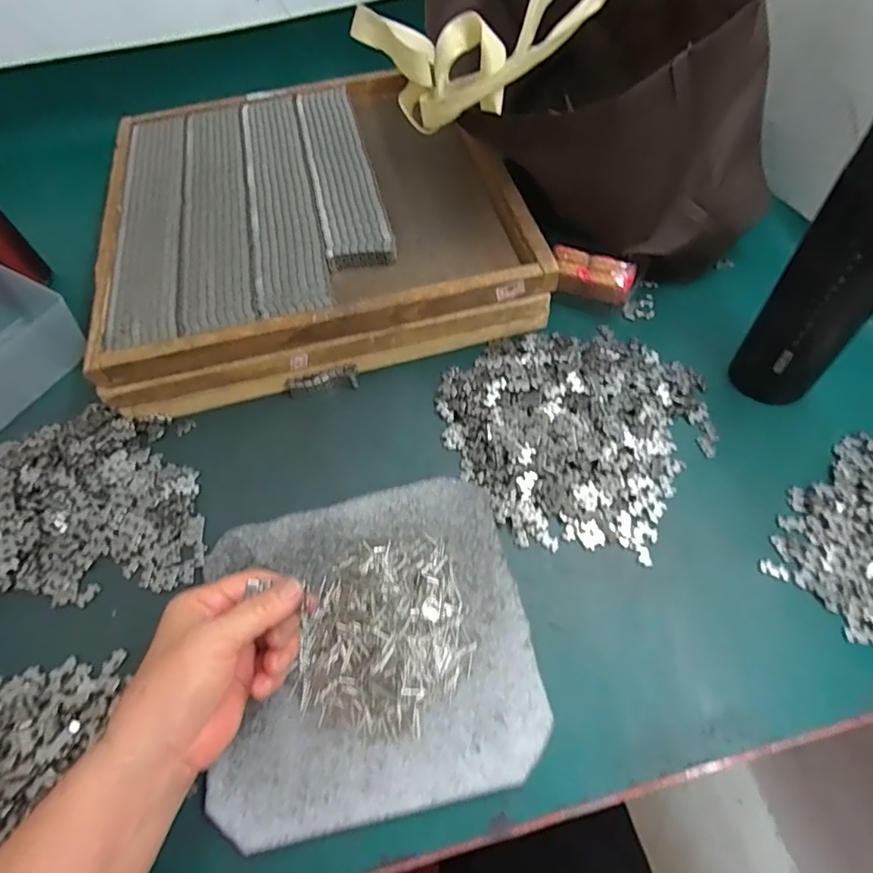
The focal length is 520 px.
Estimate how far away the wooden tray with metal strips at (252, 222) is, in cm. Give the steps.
Endpoints: (84, 353), (556, 263)
Physical size ≈ 51.0 cm
Size in the image = √((556 − 84)² + (353 − 263)²) = 481 px
Distance = focal length × physical size ÷ size in the image = 520 × 51.0 ÷ 481 = 55.1 cm
